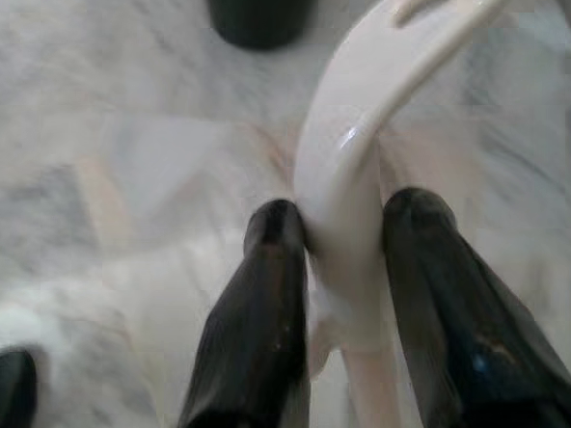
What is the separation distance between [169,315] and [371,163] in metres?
0.650

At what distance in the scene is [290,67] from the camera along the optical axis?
83.5 cm

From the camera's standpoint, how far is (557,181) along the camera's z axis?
826 millimetres

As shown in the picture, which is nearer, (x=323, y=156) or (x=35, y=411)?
(x=323, y=156)

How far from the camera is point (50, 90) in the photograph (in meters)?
0.776

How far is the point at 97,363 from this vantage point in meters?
0.633

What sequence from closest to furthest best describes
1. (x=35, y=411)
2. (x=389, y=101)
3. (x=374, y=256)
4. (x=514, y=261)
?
(x=389, y=101) → (x=374, y=256) → (x=35, y=411) → (x=514, y=261)

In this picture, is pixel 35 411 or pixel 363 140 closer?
pixel 363 140

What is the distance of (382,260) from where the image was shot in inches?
3.72

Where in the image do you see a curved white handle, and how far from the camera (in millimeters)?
[365,126], 72 millimeters

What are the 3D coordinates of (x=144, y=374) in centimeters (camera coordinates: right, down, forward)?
(-23.3, 26.5, 63.7)

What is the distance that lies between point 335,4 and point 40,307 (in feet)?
2.794

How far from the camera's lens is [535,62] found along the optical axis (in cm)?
87.2

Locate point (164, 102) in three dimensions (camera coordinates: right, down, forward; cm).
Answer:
(-24.6, -22.5, 78.4)

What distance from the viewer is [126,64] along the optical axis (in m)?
0.797

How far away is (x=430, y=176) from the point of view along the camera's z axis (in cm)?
80.0

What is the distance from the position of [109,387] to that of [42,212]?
32.2 cm

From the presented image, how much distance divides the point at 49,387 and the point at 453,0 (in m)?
0.759
